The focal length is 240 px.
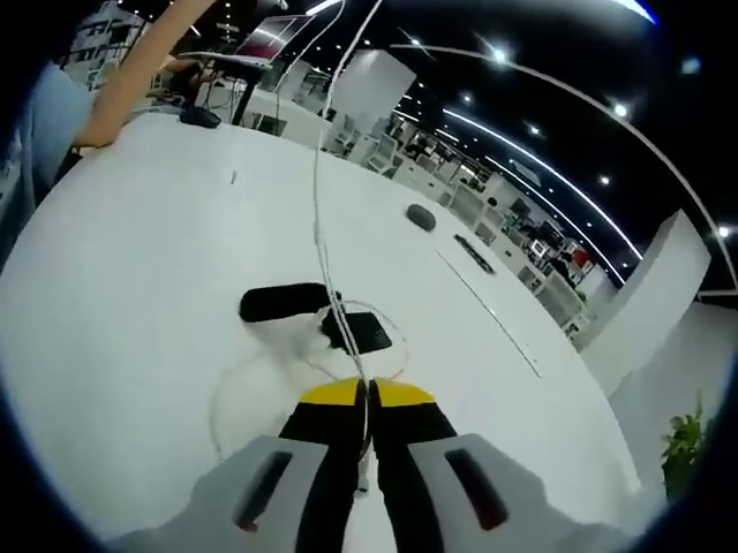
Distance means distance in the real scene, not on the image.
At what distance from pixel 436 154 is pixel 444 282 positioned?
17.506 ft

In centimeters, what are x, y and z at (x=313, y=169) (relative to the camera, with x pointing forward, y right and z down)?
(43.8, -10.7, -20.6)

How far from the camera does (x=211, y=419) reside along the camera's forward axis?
0.079 meters

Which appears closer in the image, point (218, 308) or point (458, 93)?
point (218, 308)

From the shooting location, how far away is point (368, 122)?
12.768 feet

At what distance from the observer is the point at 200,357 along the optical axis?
9.7cm

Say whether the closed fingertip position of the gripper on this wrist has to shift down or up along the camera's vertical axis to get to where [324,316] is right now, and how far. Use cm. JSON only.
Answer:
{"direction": "up", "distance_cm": 2.7}

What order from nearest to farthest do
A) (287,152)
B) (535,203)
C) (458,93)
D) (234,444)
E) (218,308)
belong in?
(234,444), (218,308), (287,152), (458,93), (535,203)

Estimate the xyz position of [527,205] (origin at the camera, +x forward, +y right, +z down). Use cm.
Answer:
(431.2, 345.4, -150.9)

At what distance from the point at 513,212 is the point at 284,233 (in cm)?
547.1

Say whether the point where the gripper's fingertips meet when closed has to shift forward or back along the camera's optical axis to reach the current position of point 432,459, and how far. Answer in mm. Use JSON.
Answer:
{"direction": "back", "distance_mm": 77}

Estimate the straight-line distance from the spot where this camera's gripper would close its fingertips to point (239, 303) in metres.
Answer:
0.099

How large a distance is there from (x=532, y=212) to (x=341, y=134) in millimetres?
4164

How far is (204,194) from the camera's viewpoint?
197 mm

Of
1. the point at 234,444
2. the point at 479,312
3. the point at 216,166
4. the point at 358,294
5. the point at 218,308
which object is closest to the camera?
the point at 234,444

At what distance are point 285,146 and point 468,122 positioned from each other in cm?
522.7

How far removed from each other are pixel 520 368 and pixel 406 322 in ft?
0.686

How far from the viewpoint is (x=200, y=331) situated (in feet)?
0.353

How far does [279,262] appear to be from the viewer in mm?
189

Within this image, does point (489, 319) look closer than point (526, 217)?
Yes

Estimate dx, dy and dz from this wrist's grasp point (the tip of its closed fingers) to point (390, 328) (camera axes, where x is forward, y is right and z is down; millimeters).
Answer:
(73, 8, -10)

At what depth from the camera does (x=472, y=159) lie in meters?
4.680

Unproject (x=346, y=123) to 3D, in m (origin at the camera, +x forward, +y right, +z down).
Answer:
(3.689, -0.373, -2.663)

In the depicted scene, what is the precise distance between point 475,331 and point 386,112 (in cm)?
481.6

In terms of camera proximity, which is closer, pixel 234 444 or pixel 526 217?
pixel 234 444

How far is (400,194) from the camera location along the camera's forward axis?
712 millimetres

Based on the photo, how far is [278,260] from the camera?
0.620ft
